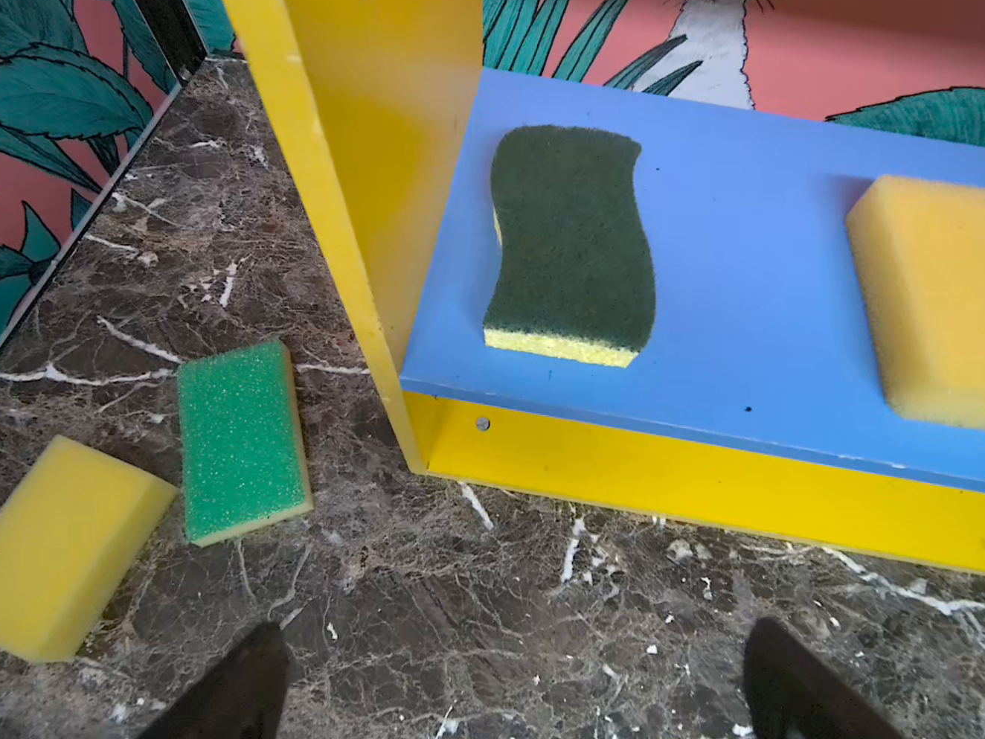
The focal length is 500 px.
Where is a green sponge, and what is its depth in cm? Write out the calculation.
Position in the image: (572, 303)
Edges: (500, 242), (648, 249)
Apparent size = √((648 - 500)² + (249 - 242)²) = 148 px
Physical size ≈ 6.6 cm
Distance = focal length × physical size / apparent size = 500 × 6.6 / 148 = 22.3 cm
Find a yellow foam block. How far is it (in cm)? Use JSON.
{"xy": [27, 591], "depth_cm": 27.1}
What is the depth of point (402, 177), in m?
0.175
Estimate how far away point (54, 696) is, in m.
0.277
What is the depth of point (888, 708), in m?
0.296
